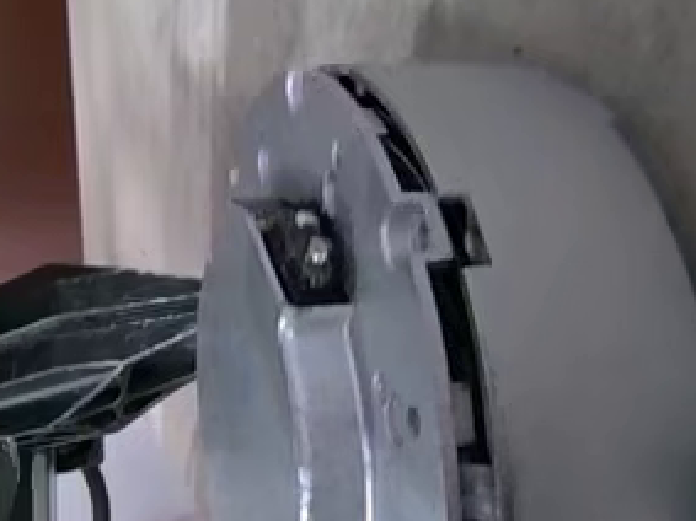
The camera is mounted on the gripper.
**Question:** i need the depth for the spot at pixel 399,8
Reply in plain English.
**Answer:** Along the camera's viewing axis, the spot at pixel 399,8 is 16.5 centimeters out.

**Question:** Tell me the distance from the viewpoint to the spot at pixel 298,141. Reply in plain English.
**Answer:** In this image, the depth of the spot at pixel 298,141 is roughly 11.4 centimeters.

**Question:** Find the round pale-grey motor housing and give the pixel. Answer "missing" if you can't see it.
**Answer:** 569,421

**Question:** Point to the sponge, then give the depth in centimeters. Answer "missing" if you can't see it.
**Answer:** missing

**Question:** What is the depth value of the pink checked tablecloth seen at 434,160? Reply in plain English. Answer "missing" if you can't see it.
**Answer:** missing

